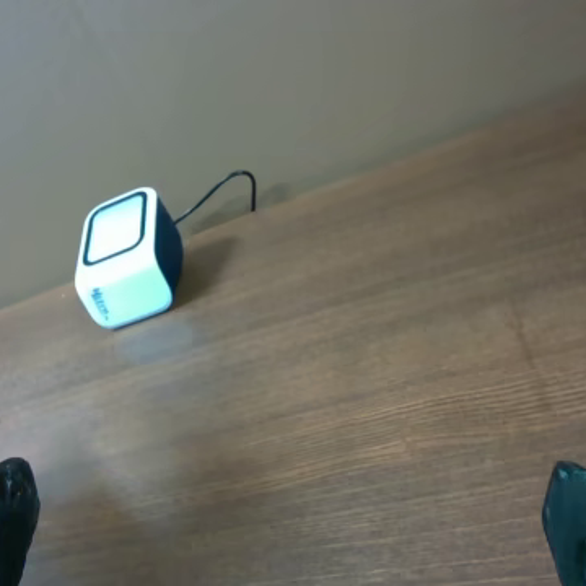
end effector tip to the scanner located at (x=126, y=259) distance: 435 mm
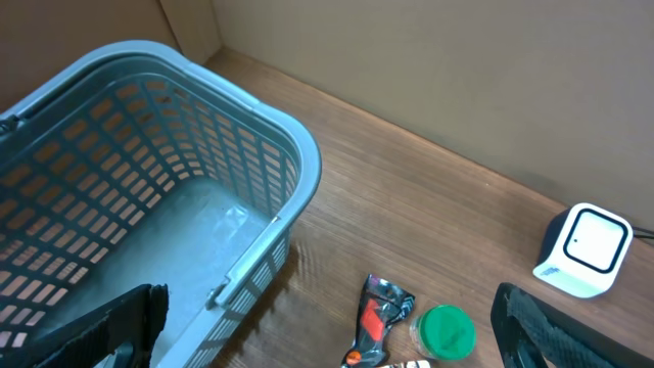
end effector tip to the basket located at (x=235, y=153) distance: 379 mm
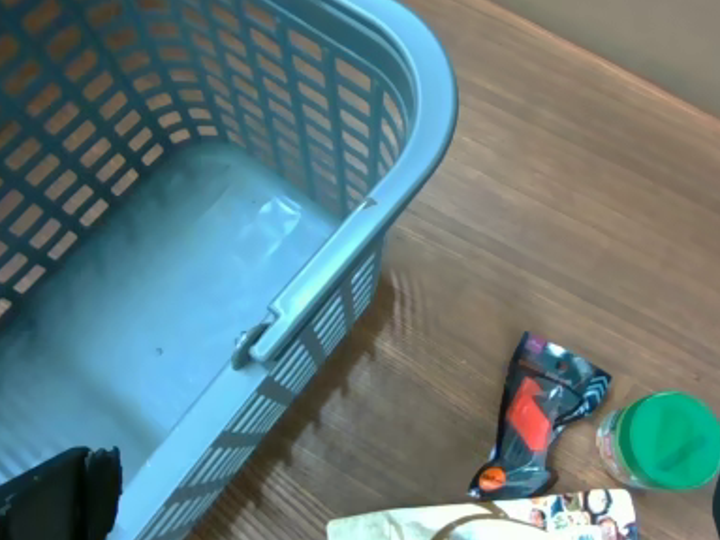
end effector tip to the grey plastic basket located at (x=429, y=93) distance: 219 mm
